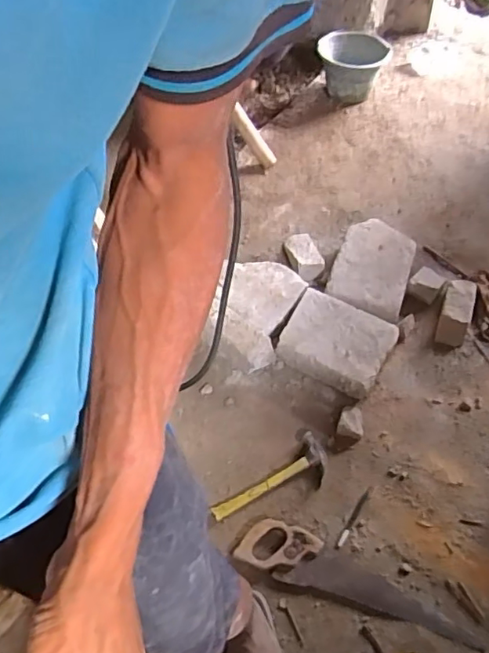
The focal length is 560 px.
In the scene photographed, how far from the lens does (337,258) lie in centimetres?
160.3

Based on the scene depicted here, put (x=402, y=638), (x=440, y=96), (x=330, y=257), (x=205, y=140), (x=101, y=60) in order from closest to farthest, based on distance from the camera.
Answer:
(x=101, y=60)
(x=205, y=140)
(x=402, y=638)
(x=330, y=257)
(x=440, y=96)

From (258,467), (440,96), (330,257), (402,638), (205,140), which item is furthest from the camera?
(440,96)

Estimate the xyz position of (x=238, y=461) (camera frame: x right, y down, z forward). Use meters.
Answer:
(-0.012, 0.317, 1.302)

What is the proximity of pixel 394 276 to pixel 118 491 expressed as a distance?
4.289ft

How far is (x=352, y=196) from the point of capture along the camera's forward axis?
6.198 ft

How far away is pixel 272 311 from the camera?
1.459 meters

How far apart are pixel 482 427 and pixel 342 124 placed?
1.298 metres

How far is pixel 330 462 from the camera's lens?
1.282 meters

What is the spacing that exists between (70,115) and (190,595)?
0.459 metres

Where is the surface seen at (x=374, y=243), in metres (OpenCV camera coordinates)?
(0.379, -0.238, 1.607)

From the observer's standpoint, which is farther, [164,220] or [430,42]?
[430,42]

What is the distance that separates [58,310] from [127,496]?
11.1 centimetres

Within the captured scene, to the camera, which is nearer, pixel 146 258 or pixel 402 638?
pixel 146 258

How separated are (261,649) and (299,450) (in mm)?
422

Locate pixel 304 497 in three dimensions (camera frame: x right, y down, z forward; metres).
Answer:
(0.136, 0.384, 1.239)

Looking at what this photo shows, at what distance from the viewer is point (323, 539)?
1.168m

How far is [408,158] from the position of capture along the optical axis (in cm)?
203.6

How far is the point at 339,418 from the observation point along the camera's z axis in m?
1.323

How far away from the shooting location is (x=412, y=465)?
126.2 cm

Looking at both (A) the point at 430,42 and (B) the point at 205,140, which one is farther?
(A) the point at 430,42

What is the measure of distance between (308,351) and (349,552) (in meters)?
0.464

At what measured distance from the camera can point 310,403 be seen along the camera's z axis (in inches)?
53.51
